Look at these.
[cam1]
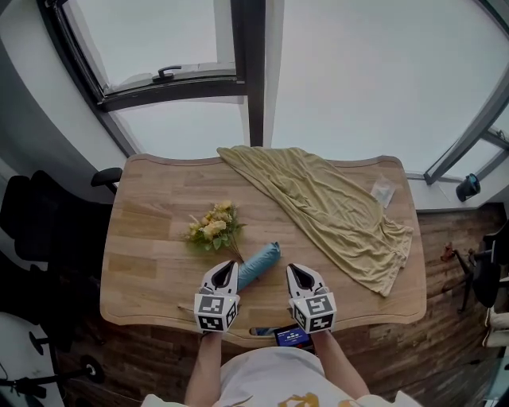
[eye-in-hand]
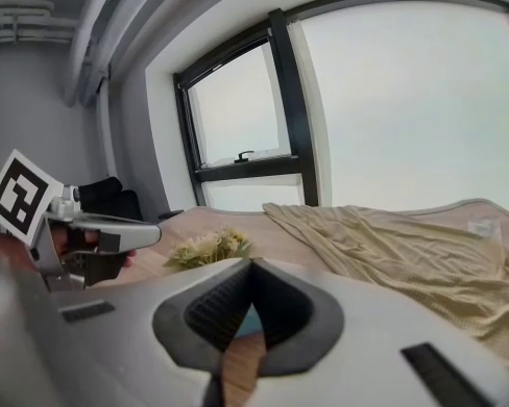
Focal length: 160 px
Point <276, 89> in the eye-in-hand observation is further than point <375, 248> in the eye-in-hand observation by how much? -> 0.459 meters
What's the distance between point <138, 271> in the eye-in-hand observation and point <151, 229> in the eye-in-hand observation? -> 0.361 meters
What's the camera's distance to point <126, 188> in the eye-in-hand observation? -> 1.322 meters
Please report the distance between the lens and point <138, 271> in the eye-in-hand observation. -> 0.380 meters
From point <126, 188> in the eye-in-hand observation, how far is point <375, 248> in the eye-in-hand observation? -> 1.878 meters
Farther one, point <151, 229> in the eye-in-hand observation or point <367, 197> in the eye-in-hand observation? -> point <367, 197> in the eye-in-hand observation
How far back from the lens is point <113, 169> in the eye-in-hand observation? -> 1.123 meters
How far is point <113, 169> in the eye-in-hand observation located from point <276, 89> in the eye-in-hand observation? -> 1.524 meters
